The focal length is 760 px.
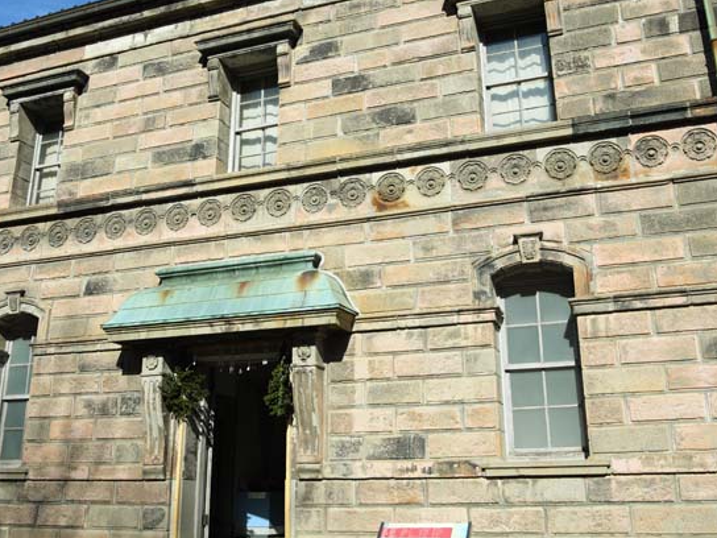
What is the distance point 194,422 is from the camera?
409 inches

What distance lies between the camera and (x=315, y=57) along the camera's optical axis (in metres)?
11.1

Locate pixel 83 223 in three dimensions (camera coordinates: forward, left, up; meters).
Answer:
(11.75, 4.29, 0.72)

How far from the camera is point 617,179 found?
9138mm

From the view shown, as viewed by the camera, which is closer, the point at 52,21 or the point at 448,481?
the point at 448,481

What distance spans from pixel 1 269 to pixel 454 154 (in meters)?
7.52

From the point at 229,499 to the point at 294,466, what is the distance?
2669 mm

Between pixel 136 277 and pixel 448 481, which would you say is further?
pixel 136 277

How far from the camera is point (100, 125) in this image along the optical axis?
40.1 ft

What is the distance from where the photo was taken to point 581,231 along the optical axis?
9.15 metres

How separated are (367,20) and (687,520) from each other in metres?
7.61

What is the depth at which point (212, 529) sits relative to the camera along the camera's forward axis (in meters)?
11.2

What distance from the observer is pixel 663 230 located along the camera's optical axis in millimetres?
8840

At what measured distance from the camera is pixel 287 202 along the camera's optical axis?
10.6 metres

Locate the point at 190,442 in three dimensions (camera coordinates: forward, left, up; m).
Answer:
(10.34, 2.27, -2.33)

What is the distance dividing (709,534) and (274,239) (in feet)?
20.5

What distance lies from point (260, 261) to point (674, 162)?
5389 mm

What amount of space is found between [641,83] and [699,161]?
1246 mm

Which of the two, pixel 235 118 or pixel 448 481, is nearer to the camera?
pixel 448 481

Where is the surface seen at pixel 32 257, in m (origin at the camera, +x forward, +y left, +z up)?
(11.96, 5.18, 0.19)

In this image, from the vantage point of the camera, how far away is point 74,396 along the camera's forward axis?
10942 millimetres
